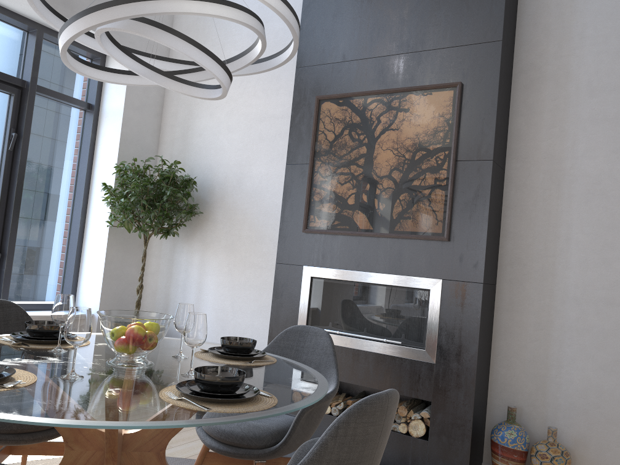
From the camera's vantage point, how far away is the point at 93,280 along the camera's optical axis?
4.86 metres

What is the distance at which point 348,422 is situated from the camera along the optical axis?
1.30 meters

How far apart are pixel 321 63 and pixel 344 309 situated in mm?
1781

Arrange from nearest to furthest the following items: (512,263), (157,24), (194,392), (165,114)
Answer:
(194,392), (157,24), (512,263), (165,114)

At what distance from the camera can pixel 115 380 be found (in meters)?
1.75

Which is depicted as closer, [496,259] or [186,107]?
[496,259]

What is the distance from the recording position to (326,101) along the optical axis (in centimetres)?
390

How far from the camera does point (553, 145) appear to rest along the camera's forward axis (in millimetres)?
3376

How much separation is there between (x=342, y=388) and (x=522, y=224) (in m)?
1.70

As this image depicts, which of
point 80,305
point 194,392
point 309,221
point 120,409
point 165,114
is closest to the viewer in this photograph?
point 120,409

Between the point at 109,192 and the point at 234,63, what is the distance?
2597mm

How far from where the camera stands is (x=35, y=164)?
4.71 meters

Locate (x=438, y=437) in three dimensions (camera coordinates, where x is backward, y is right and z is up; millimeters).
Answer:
(-3239, 765, -1214)

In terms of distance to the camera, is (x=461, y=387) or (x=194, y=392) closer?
(x=194, y=392)

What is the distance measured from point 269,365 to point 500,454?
1.69 meters

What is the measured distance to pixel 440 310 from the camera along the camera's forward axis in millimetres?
3316

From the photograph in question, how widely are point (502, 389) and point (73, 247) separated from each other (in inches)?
150

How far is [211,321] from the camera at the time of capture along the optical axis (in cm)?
468

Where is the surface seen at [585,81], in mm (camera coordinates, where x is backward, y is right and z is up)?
(-3319, 1677, 918)

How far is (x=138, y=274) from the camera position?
5.14 metres

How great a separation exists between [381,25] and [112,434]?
3.09 m

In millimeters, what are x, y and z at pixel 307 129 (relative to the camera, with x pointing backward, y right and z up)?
(-3977, -20, 751)

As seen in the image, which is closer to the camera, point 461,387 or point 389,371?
point 461,387
